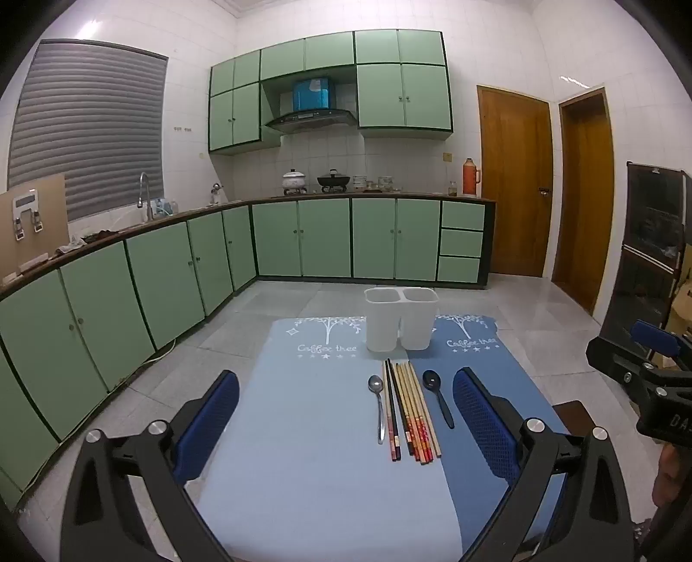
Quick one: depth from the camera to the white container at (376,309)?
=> Approx. 0.523 metres.
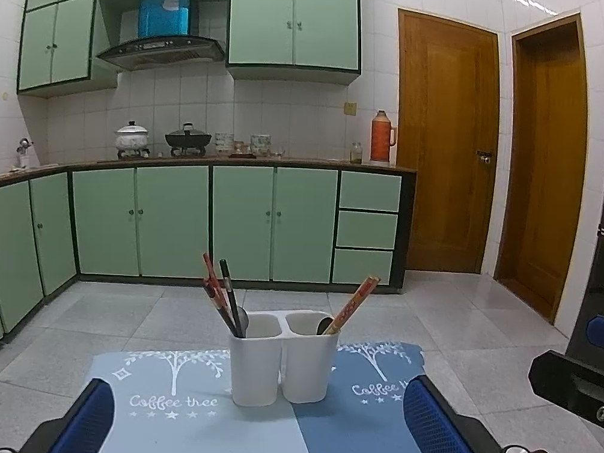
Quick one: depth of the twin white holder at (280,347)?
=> Approx. 0.484 metres.
